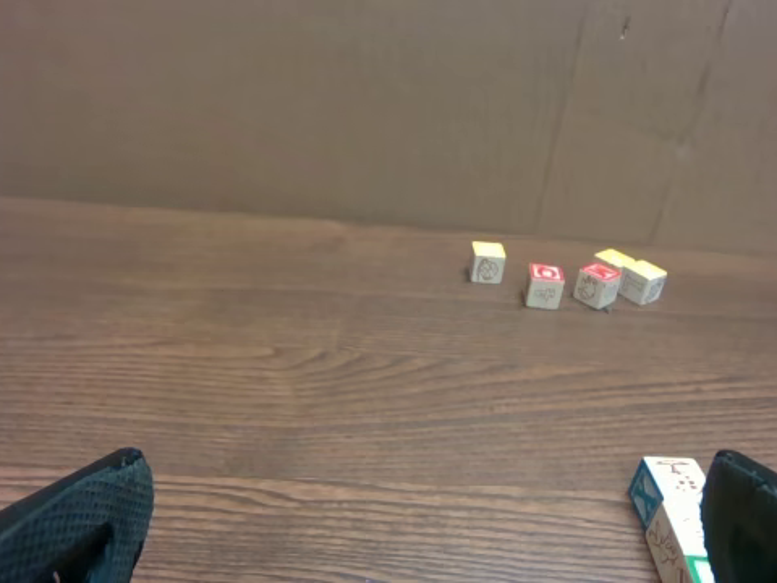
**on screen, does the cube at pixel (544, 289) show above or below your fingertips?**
Above.

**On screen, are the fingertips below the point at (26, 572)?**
No.

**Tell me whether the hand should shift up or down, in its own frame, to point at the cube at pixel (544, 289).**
Down.

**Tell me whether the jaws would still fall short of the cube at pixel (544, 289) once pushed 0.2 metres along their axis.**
Yes.

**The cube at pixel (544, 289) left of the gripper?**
No.

